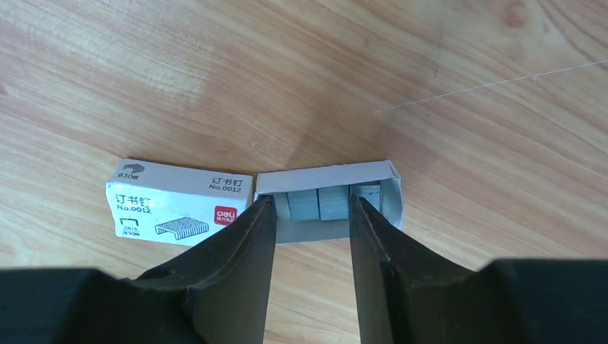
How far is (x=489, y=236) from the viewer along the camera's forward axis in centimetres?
17.5

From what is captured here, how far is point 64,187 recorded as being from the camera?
0.158 metres

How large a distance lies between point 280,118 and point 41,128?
3.65 inches

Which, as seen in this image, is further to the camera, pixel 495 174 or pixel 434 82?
pixel 495 174

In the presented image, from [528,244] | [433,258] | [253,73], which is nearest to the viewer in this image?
[433,258]

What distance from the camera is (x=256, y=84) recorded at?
130 mm

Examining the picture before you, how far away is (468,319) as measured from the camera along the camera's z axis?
4.2 cm

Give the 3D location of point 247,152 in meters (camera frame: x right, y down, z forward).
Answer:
(-0.023, -0.008, 0.147)

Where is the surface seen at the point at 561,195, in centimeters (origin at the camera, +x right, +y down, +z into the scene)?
(11.6, 1.0, 16.0)

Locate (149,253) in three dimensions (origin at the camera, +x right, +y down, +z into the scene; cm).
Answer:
(-7.6, 4.0, 18.2)

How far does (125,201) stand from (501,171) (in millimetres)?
155

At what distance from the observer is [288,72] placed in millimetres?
128

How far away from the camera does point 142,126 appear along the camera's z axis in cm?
14.1

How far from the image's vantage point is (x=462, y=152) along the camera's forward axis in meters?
0.146

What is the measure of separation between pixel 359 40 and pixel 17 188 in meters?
0.156

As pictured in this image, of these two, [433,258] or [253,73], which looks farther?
[253,73]

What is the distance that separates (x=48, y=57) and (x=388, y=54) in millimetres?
117

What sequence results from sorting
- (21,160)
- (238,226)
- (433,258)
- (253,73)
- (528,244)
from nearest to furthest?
(433,258), (238,226), (253,73), (21,160), (528,244)

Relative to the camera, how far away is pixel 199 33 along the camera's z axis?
0.120 m

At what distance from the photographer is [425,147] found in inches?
5.72

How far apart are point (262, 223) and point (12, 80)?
104 millimetres

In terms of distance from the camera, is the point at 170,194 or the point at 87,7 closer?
the point at 87,7

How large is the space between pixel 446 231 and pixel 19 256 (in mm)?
210
